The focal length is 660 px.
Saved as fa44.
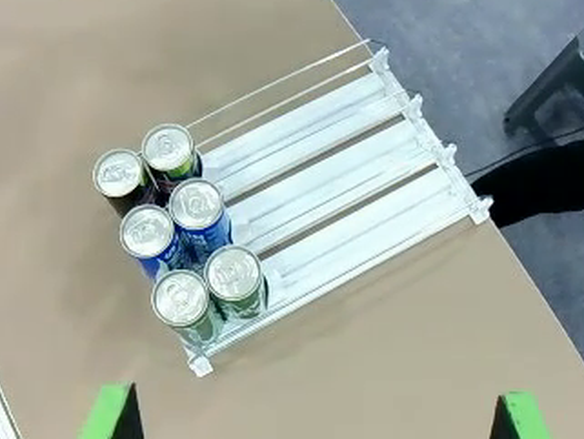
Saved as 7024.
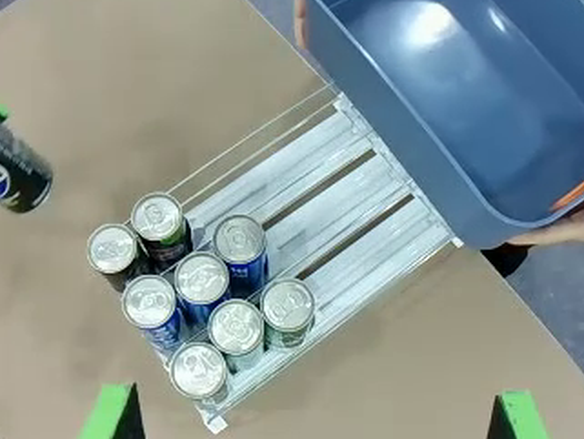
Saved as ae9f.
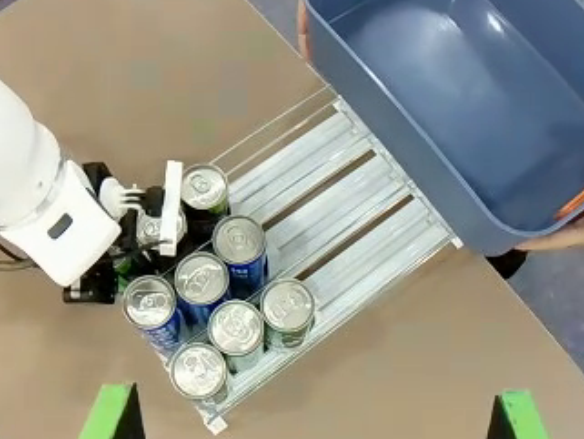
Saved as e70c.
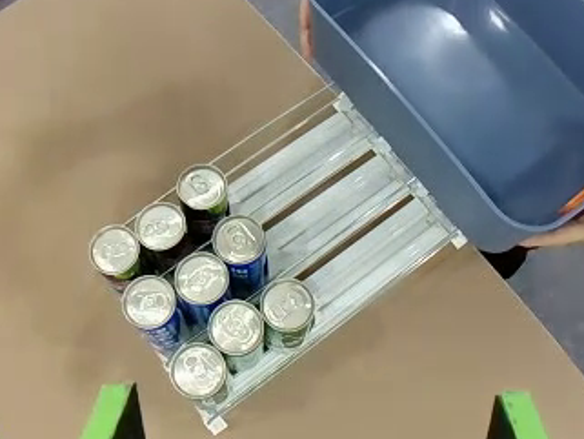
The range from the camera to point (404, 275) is 30.2 inches.
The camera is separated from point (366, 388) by 28.4 inches.
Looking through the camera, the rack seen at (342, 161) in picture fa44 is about 30.3 inches away.
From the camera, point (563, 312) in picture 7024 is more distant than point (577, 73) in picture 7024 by 44.7 inches.
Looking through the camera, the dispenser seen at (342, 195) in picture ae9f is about 31.3 inches away.
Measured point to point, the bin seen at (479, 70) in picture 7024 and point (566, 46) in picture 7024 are 3.6 inches apart.
